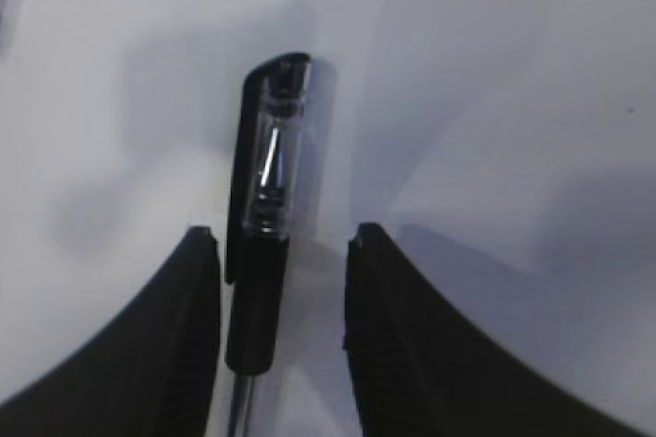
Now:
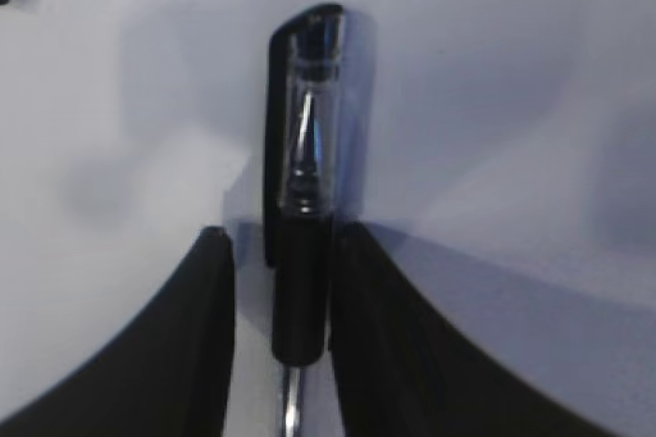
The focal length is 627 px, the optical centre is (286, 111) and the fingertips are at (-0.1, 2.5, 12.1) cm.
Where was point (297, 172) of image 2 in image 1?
[261, 196]
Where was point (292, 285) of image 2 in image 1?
[250, 299]
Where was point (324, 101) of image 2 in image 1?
[289, 135]
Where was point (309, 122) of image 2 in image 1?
[275, 153]
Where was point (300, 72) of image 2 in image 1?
[270, 109]
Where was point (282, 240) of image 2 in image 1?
[243, 258]
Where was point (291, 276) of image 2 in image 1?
[249, 291]
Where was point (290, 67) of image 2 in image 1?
[261, 104]
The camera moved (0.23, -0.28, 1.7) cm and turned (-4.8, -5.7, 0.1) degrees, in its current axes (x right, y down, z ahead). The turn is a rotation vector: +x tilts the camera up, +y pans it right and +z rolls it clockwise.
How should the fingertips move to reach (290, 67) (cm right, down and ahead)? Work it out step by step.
Same point in image 1: (261, 104)
Lens distortion: too large to triangulate
Estimated depth ~ 10.7 cm
Right of the camera = (x - centre x) * depth / focal length = (290 - 286) * 10.7 / 627 = 0.1 cm
Down from the camera = (y - centre y) * depth / focal length = (67 - 111) * 10.7 / 627 = -0.8 cm
Offset = (right, down, depth) - fingertips = (0.1, -0.8, 10.7) - (-0.1, 2.5, 12.1) = (0.2, -3.3, -1.4) cm
Between the fingers? no
